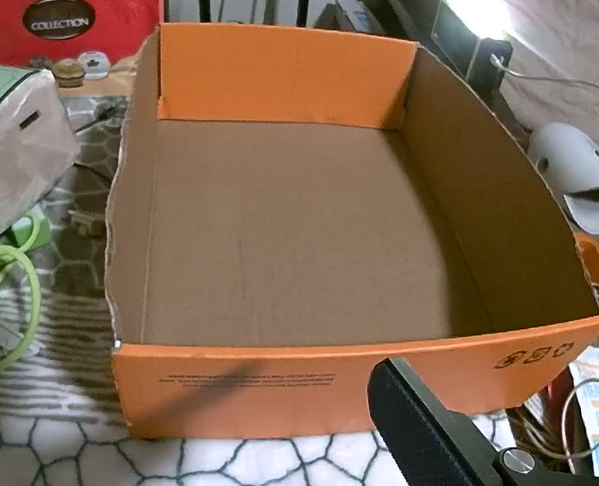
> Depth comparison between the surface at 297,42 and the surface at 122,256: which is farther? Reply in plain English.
Of the surface at 297,42 and the surface at 122,256, the more remote from the camera is the surface at 297,42.
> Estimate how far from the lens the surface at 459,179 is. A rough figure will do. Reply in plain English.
In camera coordinates, the surface at 459,179 has a depth of 0.36 meters.
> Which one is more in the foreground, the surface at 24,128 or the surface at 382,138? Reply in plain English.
In the depth comparison of the surface at 24,128 and the surface at 382,138, the closer one is the surface at 24,128.
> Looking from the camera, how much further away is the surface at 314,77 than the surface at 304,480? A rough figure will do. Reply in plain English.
Subtracting the depth of the surface at 304,480 from that of the surface at 314,77 gives 0.18 meters.
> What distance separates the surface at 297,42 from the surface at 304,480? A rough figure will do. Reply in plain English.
The segment joining the surface at 297,42 and the surface at 304,480 has a length of 0.32 meters.
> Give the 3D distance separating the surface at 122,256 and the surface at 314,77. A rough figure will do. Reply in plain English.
The Euclidean distance from the surface at 122,256 to the surface at 314,77 measures 0.27 meters.
